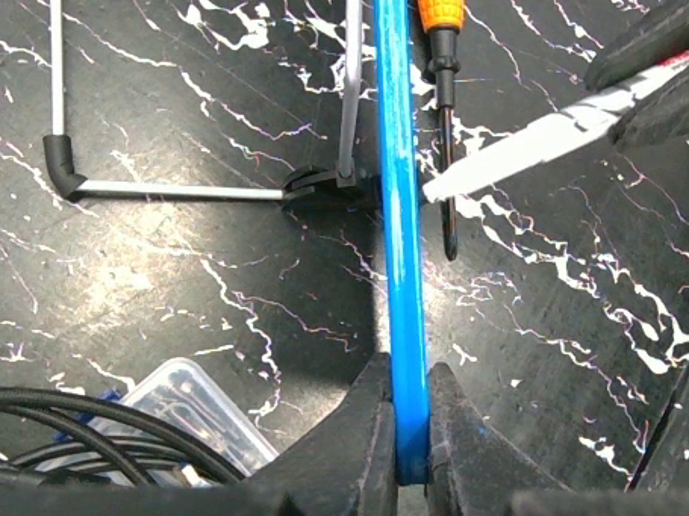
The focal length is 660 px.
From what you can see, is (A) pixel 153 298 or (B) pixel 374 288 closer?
(A) pixel 153 298

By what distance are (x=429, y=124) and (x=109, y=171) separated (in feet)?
0.53

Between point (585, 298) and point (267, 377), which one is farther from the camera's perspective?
point (585, 298)

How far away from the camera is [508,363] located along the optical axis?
0.35 metres

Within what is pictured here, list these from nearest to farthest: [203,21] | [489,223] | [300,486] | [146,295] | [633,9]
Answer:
1. [300,486]
2. [146,295]
3. [203,21]
4. [489,223]
5. [633,9]

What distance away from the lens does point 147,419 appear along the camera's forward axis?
24.7 cm

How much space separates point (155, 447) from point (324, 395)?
0.291 feet

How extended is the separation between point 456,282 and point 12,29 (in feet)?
0.77

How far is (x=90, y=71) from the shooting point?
1.026ft

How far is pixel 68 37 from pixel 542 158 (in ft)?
0.80

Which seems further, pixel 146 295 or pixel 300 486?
pixel 146 295

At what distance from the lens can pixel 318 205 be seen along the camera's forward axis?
333 mm

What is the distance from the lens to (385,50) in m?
0.11

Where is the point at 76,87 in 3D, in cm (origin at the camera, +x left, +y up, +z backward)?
(11.8, 7.6, -31.0)

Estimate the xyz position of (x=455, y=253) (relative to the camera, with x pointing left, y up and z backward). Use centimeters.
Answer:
(-6.0, 0.2, -34.8)

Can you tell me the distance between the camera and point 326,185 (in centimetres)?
33.1

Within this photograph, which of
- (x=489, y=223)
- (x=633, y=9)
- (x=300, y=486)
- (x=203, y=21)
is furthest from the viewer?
(x=633, y=9)

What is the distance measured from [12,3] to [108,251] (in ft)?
0.38

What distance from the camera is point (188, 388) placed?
280 mm

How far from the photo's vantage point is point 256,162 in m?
0.33

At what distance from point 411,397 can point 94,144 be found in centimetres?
24.6

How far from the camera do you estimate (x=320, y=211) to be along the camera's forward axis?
1.090 ft

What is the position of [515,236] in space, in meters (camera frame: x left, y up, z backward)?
(-0.097, 0.012, -0.361)
